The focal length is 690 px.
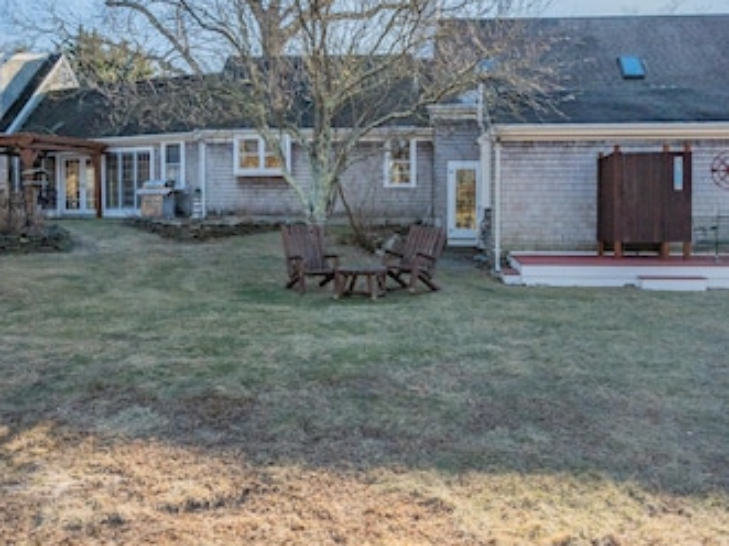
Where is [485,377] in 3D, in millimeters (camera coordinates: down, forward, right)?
(847, 5668, 1003)

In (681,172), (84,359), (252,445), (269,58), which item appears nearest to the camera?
(252,445)

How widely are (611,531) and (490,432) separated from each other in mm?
1319

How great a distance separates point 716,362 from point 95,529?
5.25 m

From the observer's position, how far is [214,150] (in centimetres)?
1905

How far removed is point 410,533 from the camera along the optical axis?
319 cm

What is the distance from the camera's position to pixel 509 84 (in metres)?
12.3

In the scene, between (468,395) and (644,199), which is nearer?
(468,395)

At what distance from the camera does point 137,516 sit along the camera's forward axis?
11.1ft

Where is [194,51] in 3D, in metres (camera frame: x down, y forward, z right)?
(-4.09, 12.62, -3.10)

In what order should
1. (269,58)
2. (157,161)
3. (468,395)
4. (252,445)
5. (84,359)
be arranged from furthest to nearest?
1. (157,161)
2. (269,58)
3. (84,359)
4. (468,395)
5. (252,445)

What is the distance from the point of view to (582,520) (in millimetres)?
3295

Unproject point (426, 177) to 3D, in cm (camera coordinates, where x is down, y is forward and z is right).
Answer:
(-257, 1809, 166)

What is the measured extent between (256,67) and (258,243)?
427cm

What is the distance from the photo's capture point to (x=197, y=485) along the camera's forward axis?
3742 mm

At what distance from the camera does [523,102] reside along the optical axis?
13.1 metres

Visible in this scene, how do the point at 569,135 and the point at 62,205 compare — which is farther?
the point at 62,205

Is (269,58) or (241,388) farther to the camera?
(269,58)

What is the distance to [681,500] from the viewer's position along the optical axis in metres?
3.49

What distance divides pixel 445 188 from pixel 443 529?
44.0 feet

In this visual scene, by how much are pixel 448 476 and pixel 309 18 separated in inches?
391

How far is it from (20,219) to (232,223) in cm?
454

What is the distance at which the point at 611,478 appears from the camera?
12.3 feet
